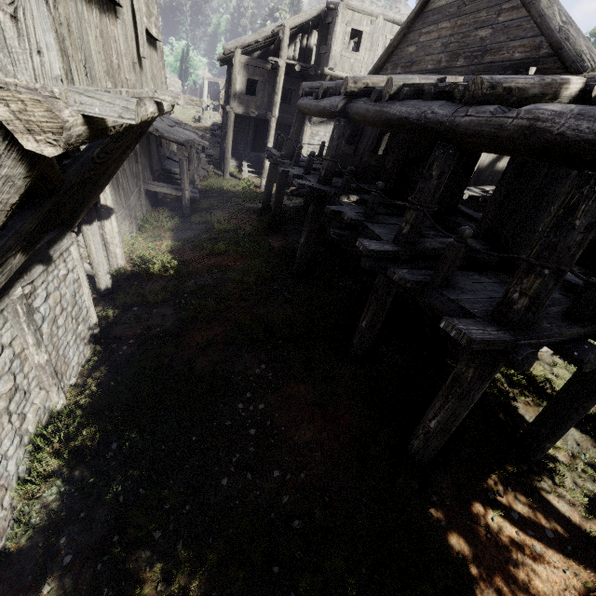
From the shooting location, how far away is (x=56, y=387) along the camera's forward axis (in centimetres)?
574

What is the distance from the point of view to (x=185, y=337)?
777 centimetres

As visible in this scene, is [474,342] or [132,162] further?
[132,162]

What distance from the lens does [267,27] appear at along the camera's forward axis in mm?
18422

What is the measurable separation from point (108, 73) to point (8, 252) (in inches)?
89.8

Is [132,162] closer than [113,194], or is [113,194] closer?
[113,194]

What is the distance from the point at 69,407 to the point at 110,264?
6982mm

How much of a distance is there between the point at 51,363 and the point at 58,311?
1048 millimetres

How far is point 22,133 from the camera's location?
1625mm

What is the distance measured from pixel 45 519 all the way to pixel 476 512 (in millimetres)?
6745

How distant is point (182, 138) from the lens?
1409 centimetres

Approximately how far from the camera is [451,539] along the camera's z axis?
4.24 m

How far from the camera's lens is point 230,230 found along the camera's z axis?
14.4m

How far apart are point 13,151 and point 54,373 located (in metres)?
5.44

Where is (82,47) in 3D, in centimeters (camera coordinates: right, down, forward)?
(-156, -182, 216)

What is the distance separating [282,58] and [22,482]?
2149 centimetres

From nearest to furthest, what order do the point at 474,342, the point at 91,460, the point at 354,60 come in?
the point at 474,342
the point at 91,460
the point at 354,60

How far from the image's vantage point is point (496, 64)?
6.49 meters

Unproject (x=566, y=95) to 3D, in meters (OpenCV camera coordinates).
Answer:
(4.37, -3.30, 4.85)

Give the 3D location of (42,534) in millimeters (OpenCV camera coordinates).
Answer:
(-3870, 3574, 4512)

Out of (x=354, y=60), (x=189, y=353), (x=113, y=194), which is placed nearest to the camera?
(x=189, y=353)

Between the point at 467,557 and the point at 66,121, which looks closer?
the point at 66,121

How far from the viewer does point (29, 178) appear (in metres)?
1.92
